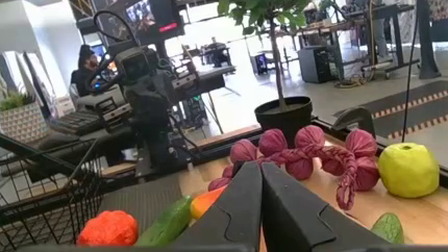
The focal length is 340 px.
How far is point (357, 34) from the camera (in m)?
4.665
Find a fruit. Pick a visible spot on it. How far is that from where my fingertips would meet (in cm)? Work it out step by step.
Where the fingertips would meet: at (263, 175), depth ≈ 10.9 cm
Fruit: at (407, 165), depth ≈ 43.8 cm
Ahead = object depth - fingertip depth = 43.8 - 10.9 = 32.9 cm
Right of the fingertips ≈ 22.1 cm
Down from the fingertips ≈ 4.3 cm
Distance = √(ahead² + right² + down²) = √(32.9² + 22.1² + 4.3²) = 39.9 cm
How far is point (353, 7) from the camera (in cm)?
434.9
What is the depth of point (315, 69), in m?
5.236
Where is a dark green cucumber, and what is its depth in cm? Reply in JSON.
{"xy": [172, 223], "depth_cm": 48.2}
